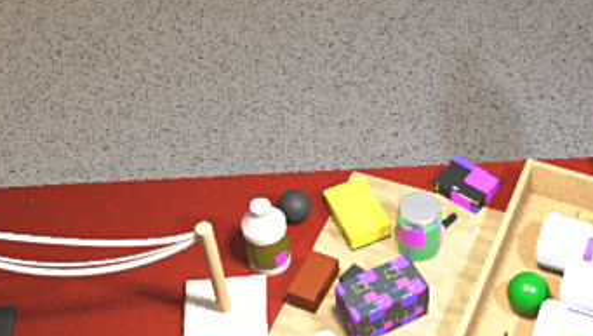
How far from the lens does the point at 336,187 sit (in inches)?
63.10

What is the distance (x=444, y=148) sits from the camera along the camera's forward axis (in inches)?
116.36

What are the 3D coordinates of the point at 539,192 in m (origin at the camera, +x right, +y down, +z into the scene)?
(0.416, 0.040, 1.591)

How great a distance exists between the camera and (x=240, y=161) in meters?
2.99

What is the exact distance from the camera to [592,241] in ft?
4.65

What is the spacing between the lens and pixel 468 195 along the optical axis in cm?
157.9

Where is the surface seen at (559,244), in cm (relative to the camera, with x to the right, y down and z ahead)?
(40.6, 11.8, 143.1)

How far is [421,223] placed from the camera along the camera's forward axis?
1.46 metres

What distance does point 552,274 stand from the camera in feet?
4.88

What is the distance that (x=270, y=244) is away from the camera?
1.48m

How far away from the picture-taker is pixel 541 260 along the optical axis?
4.769 feet
